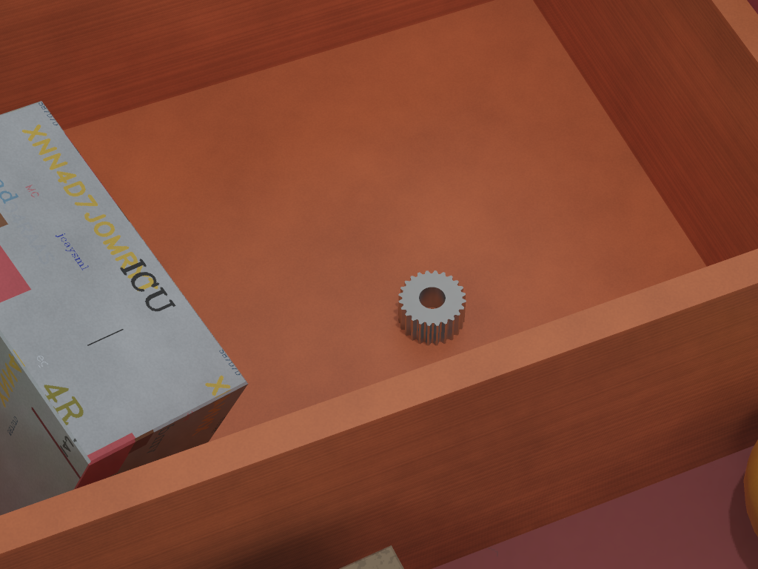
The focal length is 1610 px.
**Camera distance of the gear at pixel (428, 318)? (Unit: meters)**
0.620 m

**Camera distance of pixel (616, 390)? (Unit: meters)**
0.524 m

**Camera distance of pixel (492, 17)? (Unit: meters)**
0.733 m

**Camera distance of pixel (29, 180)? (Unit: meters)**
0.525 m

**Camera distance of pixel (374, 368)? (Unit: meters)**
0.624 m

